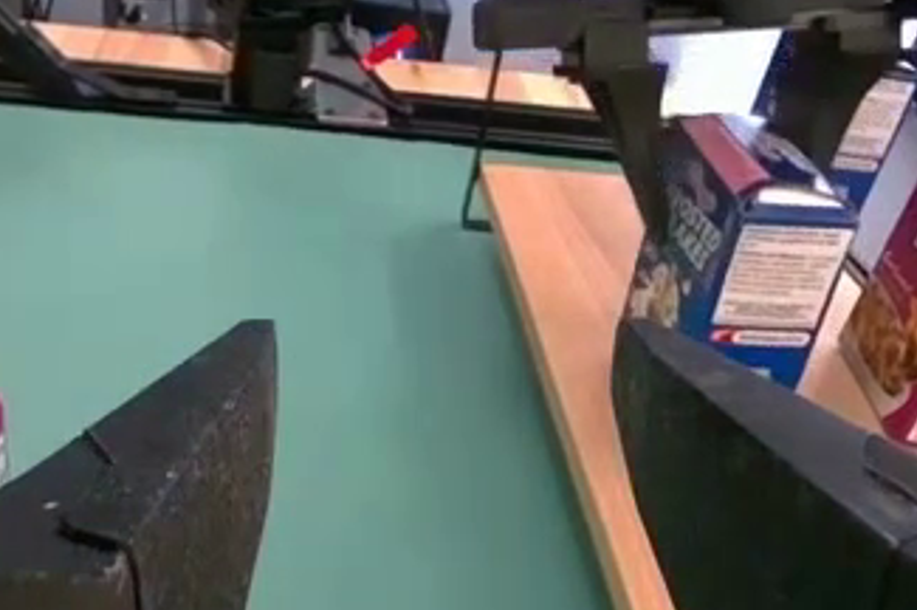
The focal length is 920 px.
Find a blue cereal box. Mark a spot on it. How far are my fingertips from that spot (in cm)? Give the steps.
Where the fingertips would meet: at (472, 366), depth ≈ 10.9 cm
Blue cereal box: at (735, 278), depth ≈ 30.8 cm
Ahead = object depth - fingertip depth = 30.8 - 10.9 = 19.9 cm
Right of the fingertips ≈ 10.8 cm
Down from the fingertips ≈ 0.5 cm
Distance = √(ahead² + right² + down²) = √(19.9² + 10.8² + 0.5²) = 22.6 cm
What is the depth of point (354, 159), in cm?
63.7
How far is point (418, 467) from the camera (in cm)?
40.0
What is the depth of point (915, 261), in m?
0.393
